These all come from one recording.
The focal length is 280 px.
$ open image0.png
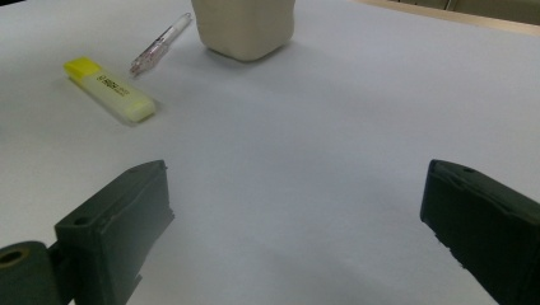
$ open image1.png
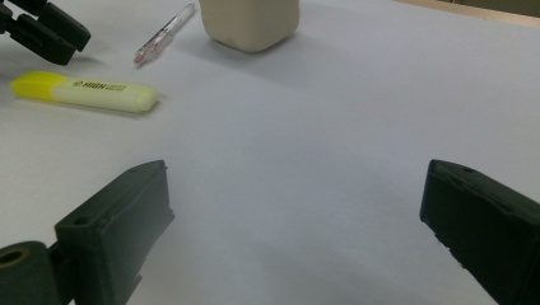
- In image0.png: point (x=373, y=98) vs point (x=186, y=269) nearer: Point (x=186, y=269)
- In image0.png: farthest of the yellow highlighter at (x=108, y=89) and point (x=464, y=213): The yellow highlighter at (x=108, y=89)
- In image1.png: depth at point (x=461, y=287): 12.0 centimetres
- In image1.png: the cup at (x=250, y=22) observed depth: 23.8 centimetres
